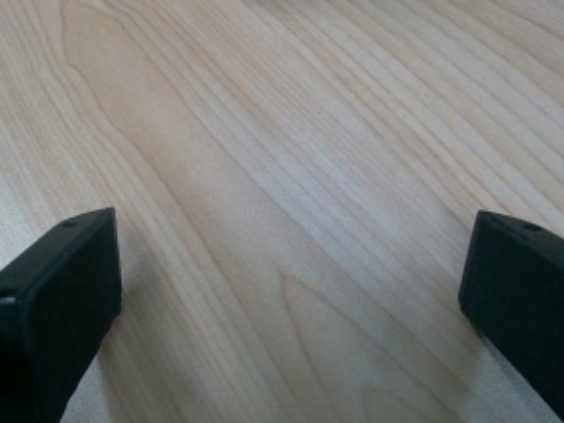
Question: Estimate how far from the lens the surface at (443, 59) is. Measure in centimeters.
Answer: 14.2 cm

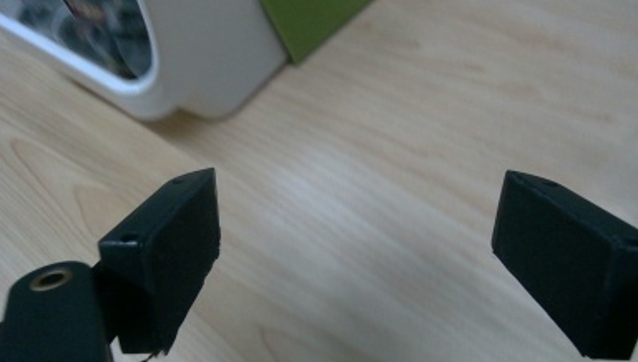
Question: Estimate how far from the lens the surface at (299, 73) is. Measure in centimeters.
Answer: 24.8 cm

